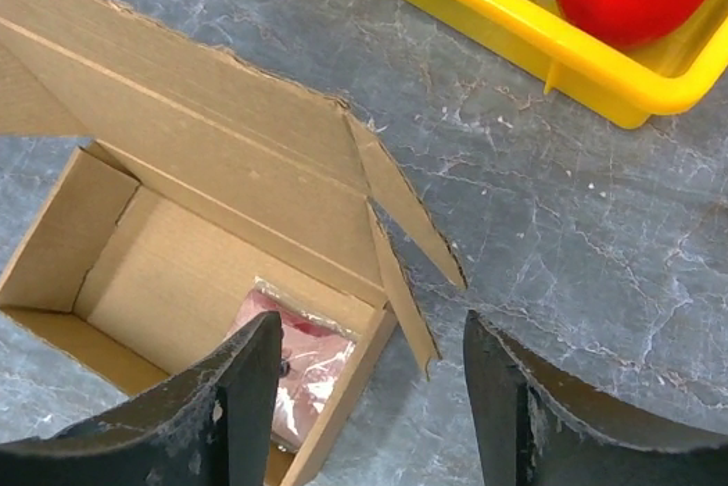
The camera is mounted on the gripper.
After exchanging the two side halves of this picture, would the left half contain the part of the box at column 222, row 177?
no

Should someone behind the camera, looking the same way, grab the box at column 222, row 177 with their right or left hand to avoid reaching across their body?
left

